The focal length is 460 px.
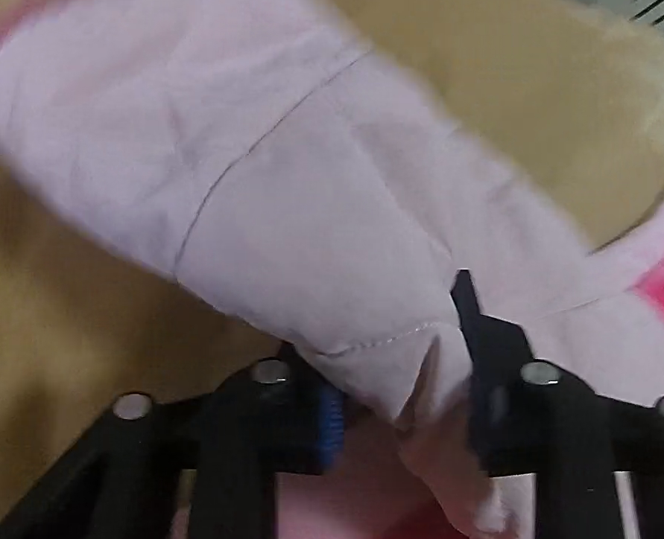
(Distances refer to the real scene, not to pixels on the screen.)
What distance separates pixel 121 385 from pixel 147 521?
82mm

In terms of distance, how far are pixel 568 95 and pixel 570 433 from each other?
1.270 feet

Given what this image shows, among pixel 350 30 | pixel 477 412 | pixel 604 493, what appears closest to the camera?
pixel 604 493

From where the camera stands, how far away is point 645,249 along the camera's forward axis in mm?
297

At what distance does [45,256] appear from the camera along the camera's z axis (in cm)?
13.2

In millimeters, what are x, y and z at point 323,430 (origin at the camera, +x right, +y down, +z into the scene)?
(-2, 28, 75)

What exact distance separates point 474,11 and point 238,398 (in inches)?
14.02

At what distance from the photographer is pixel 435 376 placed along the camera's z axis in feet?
0.288

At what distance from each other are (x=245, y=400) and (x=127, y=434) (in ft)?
0.074

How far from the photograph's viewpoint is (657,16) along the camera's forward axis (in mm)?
2033

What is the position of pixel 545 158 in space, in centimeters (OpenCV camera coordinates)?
(15.0, -7.6, 29.3)

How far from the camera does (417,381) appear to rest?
90mm

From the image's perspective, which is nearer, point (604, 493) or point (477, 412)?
point (604, 493)

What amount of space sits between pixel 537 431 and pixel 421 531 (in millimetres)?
106

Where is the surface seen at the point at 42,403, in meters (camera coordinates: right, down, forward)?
(-0.090, 0.046, 0.118)

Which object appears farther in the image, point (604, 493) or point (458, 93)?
point (458, 93)

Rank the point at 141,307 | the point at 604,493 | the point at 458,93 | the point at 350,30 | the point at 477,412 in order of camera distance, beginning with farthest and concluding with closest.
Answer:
the point at 458,93, the point at 350,30, the point at 141,307, the point at 477,412, the point at 604,493

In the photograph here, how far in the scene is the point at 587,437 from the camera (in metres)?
0.062

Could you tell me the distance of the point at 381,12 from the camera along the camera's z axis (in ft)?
0.828

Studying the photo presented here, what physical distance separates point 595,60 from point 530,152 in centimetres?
29.0

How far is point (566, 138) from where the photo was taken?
1.059ft

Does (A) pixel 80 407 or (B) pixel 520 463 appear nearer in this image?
(B) pixel 520 463

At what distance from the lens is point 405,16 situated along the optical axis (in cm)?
26.4
